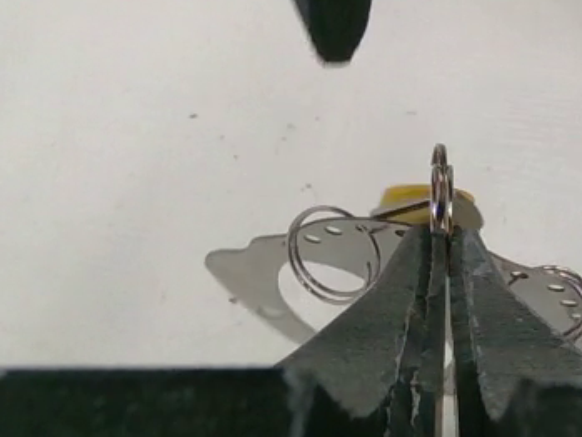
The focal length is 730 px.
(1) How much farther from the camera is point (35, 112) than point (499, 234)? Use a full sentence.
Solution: In this image, point (35, 112) is behind point (499, 234) by roughly 4.1 inches.
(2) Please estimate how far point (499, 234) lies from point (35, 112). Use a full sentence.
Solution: In the real scene, point (499, 234) and point (35, 112) are separated by 11.2 inches, point to point.
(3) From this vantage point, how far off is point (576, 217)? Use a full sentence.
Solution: Measured from the camera, point (576, 217) is 14.1 inches away.
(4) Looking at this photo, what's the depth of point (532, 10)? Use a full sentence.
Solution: Point (532, 10) appears at a camera distance of 16.9 inches.
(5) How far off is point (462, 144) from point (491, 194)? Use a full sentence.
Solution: The real-world distance between point (491, 194) and point (462, 144) is approximately 1.4 inches.
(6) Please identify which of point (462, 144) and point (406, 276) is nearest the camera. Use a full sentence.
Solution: Measured from the camera, the closer of point (462, 144) and point (406, 276) is point (406, 276).
